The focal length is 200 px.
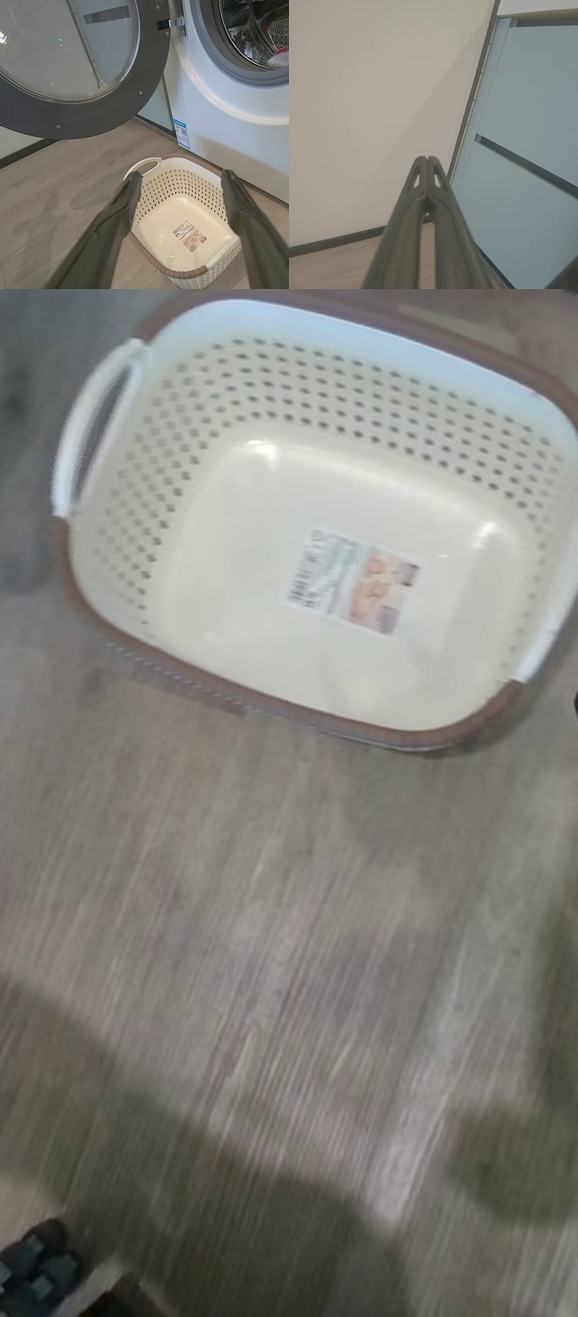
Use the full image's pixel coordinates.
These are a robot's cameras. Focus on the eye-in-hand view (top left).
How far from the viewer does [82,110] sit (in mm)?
467

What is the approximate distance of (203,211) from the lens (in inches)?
20.40

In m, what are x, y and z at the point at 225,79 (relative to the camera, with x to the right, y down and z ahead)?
(0.194, -0.156, 0.444)

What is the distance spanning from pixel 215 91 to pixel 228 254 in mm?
373

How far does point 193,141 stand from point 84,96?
1.263 feet

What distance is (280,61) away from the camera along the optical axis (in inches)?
17.31

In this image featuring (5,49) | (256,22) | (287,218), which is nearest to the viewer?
(5,49)

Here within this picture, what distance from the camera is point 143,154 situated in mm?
834

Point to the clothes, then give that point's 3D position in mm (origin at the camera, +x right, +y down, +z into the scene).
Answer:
(286, 56), at (359, -225, 435)

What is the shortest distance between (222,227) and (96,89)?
17.69 inches

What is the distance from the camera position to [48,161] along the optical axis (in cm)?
99.5

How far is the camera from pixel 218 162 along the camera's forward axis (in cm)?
60.7

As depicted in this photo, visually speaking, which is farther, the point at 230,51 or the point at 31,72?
the point at 230,51

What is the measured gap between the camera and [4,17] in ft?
1.138

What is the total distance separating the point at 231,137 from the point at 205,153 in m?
0.157

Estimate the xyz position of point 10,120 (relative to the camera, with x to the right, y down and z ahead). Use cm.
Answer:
(-26.2, -4.8, 42.9)

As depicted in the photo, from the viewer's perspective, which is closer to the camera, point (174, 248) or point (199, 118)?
point (174, 248)

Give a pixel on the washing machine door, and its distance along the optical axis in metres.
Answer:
(43, 60), 0.402 metres

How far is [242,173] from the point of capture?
0.534 meters
